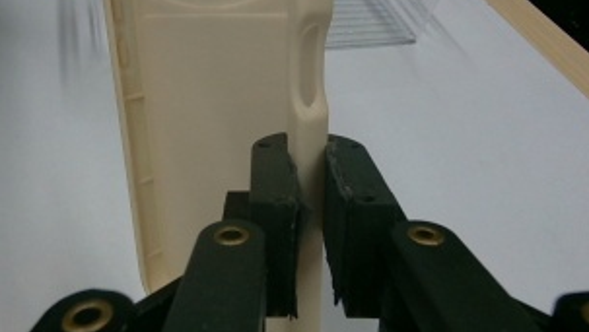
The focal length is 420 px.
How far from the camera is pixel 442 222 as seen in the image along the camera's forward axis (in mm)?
259

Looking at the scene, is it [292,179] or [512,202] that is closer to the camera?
[292,179]

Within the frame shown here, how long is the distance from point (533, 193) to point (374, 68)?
142mm

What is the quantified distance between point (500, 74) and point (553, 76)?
0.05 m

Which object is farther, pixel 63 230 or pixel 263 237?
pixel 63 230

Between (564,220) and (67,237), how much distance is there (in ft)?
0.96

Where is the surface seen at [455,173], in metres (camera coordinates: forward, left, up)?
(0.285, -0.106, -0.005)

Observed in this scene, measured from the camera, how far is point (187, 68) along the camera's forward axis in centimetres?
11.4

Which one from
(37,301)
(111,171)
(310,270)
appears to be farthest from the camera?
(111,171)

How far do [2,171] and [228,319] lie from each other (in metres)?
0.23

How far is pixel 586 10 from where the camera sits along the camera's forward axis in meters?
1.41

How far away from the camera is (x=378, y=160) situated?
279 mm

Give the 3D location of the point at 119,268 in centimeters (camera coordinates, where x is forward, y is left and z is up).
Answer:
(20.4, 8.6, -5.0)

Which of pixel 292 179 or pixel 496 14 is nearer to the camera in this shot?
pixel 292 179

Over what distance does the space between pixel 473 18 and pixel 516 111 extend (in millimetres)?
127

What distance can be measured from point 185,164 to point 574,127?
0.32 meters

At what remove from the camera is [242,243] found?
6.8 cm

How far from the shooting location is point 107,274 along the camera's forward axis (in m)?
0.20

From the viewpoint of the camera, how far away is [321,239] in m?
0.10

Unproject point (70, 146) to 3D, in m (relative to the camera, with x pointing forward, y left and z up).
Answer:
(0.239, 0.131, 0.011)

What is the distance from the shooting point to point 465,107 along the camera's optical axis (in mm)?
328

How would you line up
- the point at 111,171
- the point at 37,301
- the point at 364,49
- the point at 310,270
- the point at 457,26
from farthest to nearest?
the point at 457,26 → the point at 364,49 → the point at 111,171 → the point at 37,301 → the point at 310,270

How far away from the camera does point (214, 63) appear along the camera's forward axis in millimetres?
107
